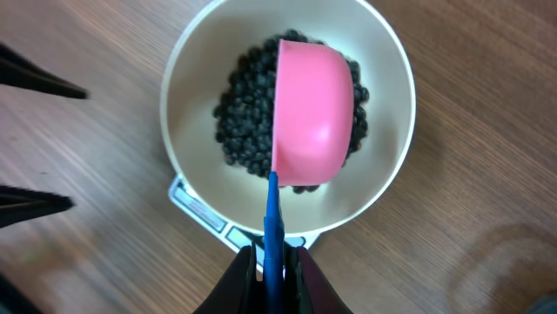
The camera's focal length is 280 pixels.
Tip to tip, the pink scoop measures about 78 mm.
For the pink scoop, the width is 43 mm.
